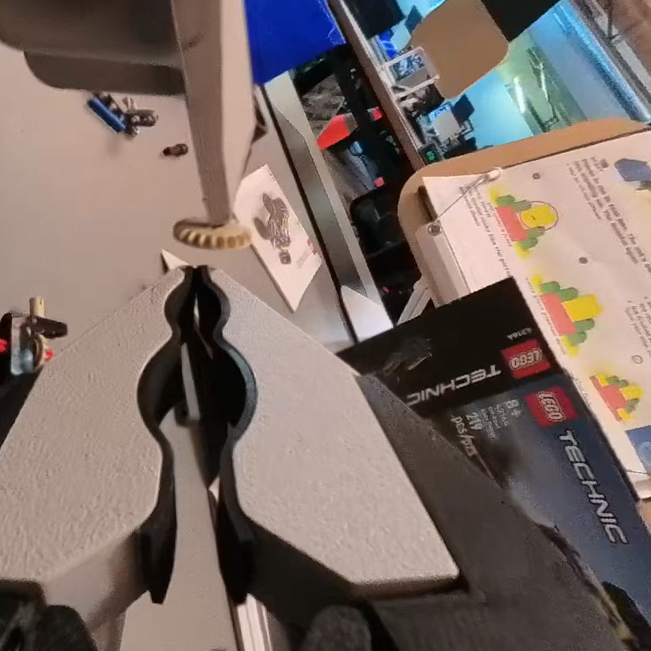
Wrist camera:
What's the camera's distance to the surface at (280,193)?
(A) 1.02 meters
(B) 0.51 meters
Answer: (B)
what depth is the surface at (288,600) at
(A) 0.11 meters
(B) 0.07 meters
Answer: (B)
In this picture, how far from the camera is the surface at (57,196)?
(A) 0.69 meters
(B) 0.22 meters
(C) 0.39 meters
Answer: (B)
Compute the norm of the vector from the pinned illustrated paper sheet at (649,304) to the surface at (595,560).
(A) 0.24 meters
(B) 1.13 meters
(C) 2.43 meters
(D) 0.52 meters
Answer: (A)
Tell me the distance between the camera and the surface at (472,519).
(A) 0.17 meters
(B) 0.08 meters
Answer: (B)
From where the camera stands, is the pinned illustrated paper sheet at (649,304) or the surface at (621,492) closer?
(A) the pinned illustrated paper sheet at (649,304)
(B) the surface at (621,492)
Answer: (B)
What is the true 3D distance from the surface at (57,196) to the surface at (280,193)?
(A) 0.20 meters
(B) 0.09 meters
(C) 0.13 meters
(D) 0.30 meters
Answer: (D)
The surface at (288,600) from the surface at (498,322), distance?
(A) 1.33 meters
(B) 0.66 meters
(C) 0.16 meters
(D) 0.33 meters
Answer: (D)
